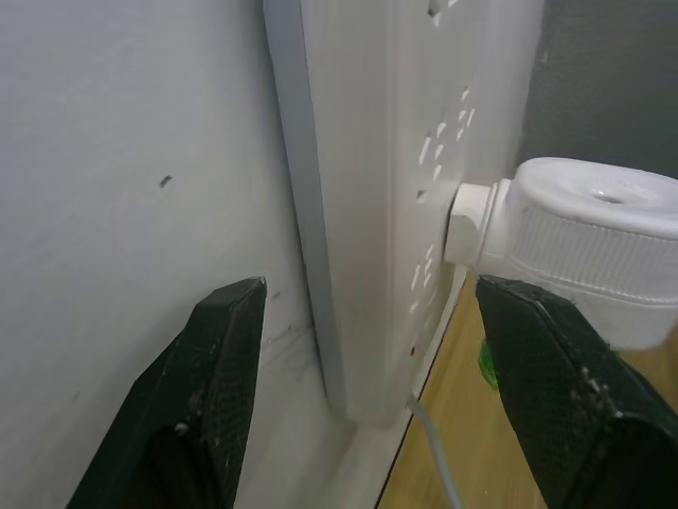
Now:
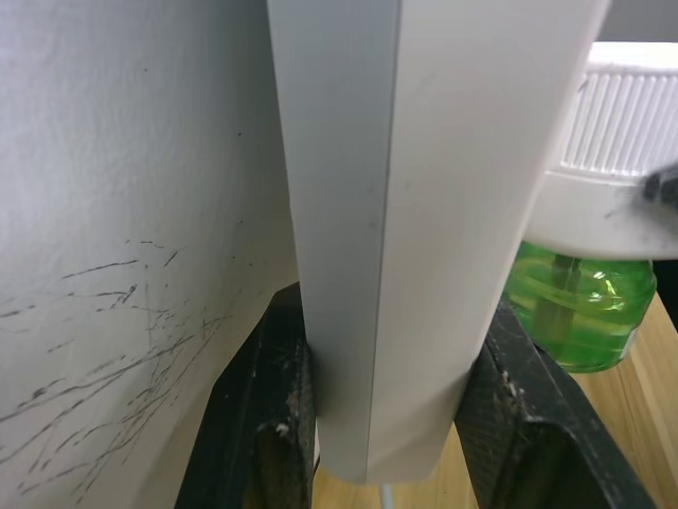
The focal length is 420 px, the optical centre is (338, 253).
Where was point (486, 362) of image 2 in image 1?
on the gripper
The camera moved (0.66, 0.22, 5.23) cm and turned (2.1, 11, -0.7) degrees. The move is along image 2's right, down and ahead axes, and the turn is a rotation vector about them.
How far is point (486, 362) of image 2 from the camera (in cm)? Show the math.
Same point in image 1: it moves with the camera, so can't triangulate
Depth by eye ≈ 6.5 cm
